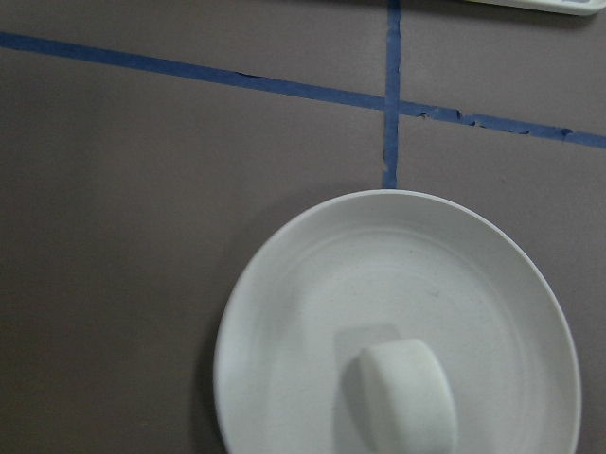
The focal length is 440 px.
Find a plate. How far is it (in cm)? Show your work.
Pixel: (375, 267)
Opposite edges: (222, 322), (565, 322)
Span in the image = 565 − 222 = 343 px
Real span ≈ 19.7 cm
Depth = focal length × real span ÷ span in the image = 440 × 19.7 ÷ 343 = 25.3 cm
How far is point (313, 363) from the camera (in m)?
0.25
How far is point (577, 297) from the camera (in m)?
0.29
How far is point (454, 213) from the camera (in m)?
0.26
